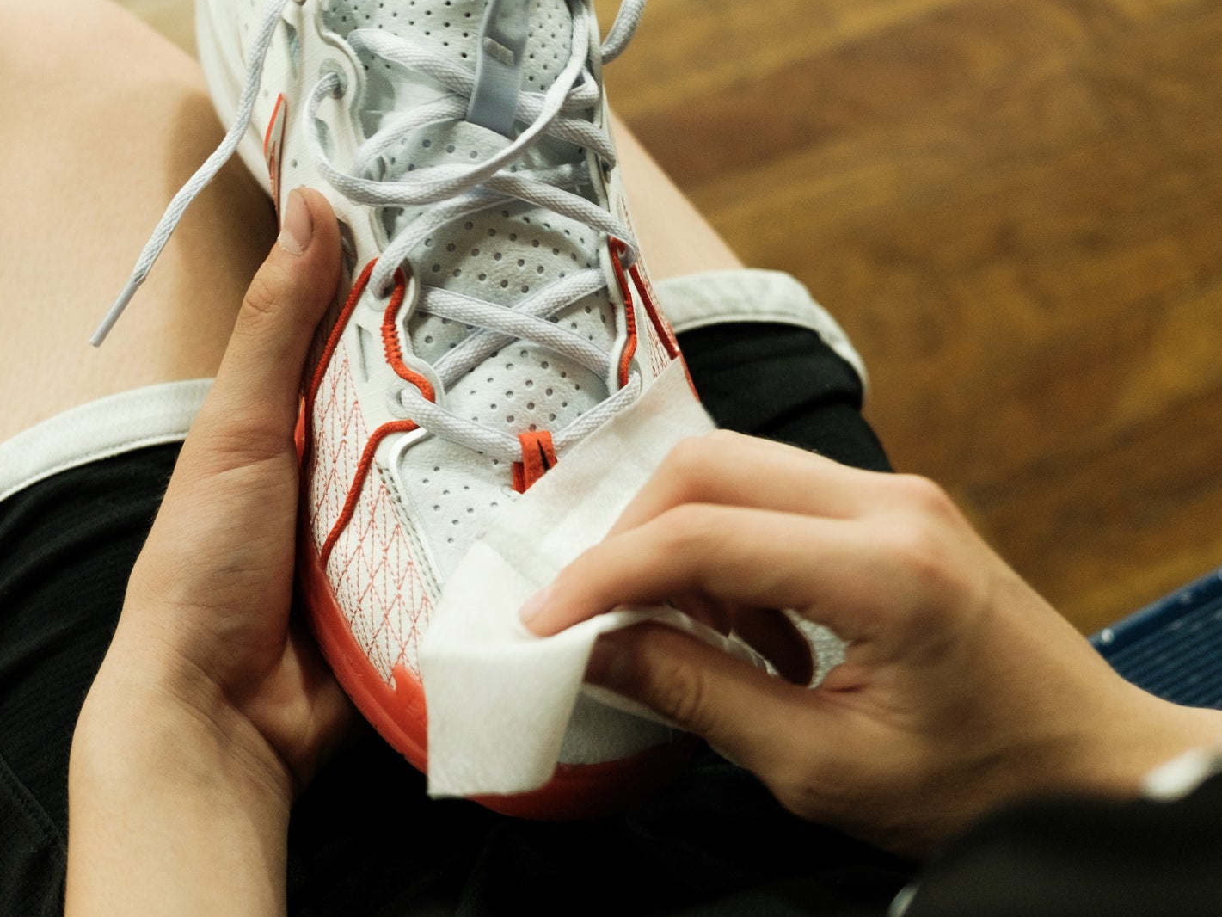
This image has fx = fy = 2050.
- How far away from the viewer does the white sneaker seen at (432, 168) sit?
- Approximately 49.3 centimeters.
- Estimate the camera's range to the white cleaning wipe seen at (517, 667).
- Depth: 40.9 centimeters.
